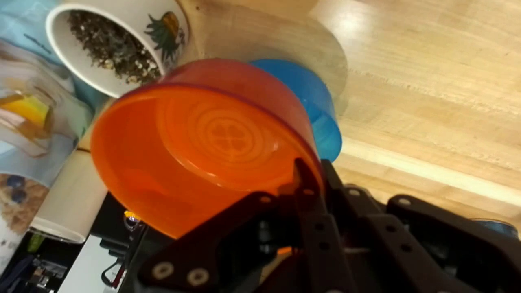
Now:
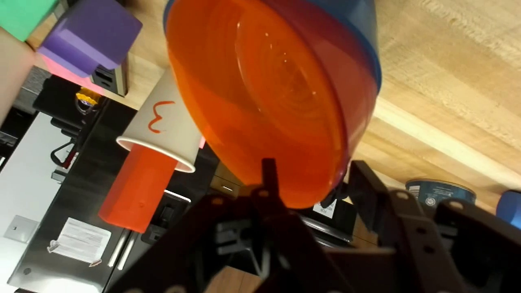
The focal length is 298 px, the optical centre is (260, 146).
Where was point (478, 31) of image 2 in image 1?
[428, 89]
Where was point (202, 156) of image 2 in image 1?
hidden
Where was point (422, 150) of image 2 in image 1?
[441, 190]
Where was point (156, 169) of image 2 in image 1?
hidden
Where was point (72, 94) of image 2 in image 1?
[121, 213]
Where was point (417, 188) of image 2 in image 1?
hidden
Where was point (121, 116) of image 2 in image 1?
hidden
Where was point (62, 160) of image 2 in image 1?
[111, 280]
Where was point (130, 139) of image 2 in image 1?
hidden
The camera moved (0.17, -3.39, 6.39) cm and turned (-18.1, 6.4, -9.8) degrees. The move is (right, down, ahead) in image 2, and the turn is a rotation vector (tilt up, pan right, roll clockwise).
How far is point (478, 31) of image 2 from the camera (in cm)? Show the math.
Match in image 1: (428, 89)
Lens distortion: small
Without the rotation = (428, 89) rotated by (18.1, -6.4, 9.8) degrees = (416, 18)
Shift in x = 416 - 478 = -62 px
Pixels from centre = 416 - 260 = 156 px
Depth = (focal length × move right - pixels from centre × move ahead) / shift = (298 × 0.17 - 156 × 6.39) / (-62) = (50.66 - 996.84) / (-62) = -946.18 / (-62) = 15.3 cm
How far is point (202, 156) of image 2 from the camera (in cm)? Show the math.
Match in image 1: hidden, so can't triangulate
Depth by eye ≈ 247.7 cm
